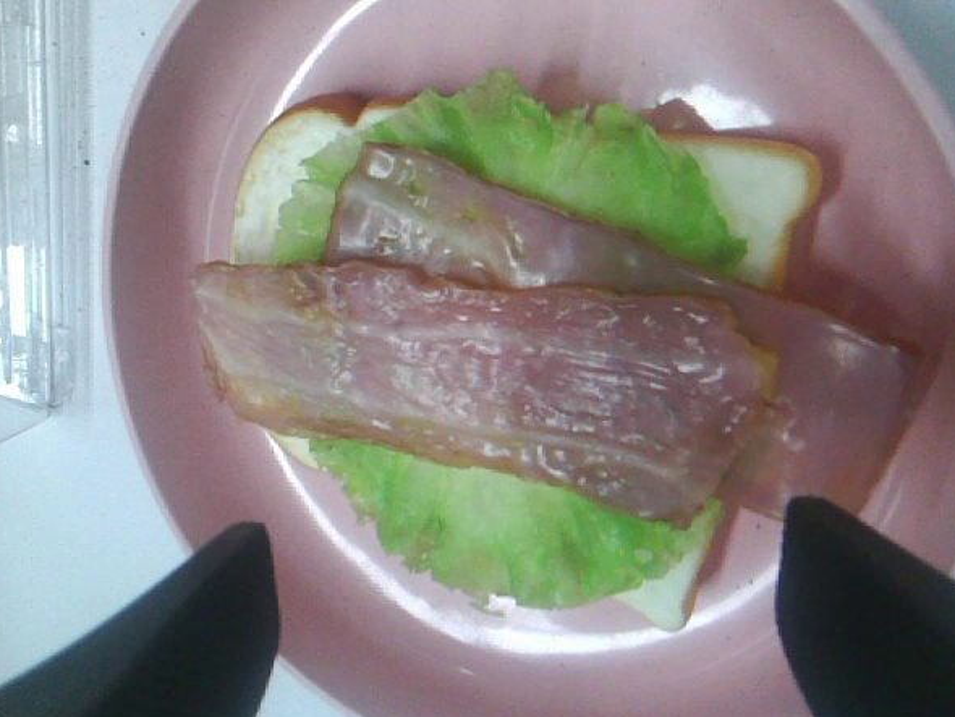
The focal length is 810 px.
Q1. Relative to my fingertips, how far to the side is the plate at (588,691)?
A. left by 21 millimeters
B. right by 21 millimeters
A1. B.

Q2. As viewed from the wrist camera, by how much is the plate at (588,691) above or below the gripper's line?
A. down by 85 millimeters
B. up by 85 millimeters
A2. A.

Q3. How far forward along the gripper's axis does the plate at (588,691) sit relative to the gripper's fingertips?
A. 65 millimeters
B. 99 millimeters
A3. A.

